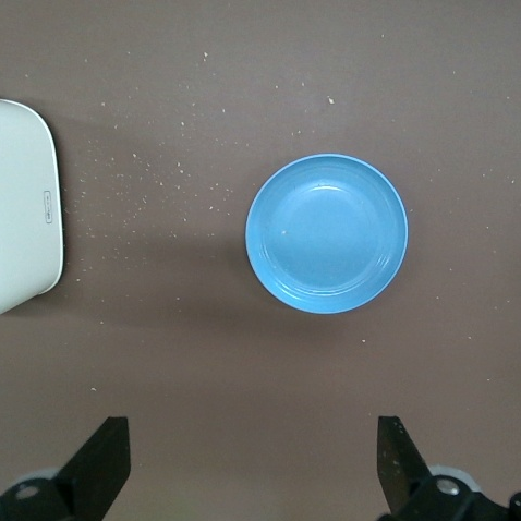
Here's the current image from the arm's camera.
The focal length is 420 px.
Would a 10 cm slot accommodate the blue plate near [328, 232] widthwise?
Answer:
no
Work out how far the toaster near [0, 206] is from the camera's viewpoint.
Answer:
39.7 cm
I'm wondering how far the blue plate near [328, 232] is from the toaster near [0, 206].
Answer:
35.3 cm
